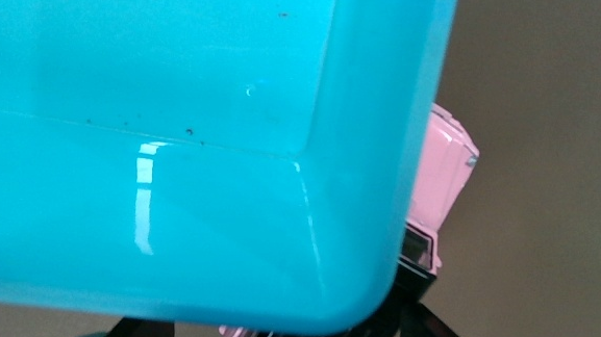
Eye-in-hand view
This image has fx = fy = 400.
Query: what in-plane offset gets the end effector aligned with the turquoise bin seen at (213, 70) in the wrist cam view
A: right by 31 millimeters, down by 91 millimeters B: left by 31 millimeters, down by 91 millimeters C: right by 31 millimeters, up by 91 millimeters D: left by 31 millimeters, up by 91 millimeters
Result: D
